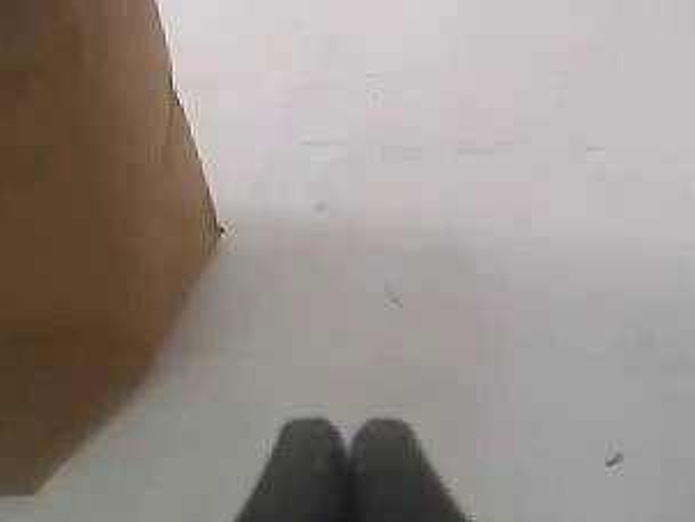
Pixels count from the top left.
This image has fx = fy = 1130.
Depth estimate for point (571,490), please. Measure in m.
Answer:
Roughly 0.340 m.
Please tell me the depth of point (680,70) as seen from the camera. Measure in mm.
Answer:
Roughly 560 mm.
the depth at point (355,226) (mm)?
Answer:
Roughly 457 mm.
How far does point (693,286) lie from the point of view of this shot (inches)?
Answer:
Roughly 16.5 in.
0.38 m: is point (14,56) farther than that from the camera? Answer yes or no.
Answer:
No.
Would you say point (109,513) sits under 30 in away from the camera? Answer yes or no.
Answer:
Yes.
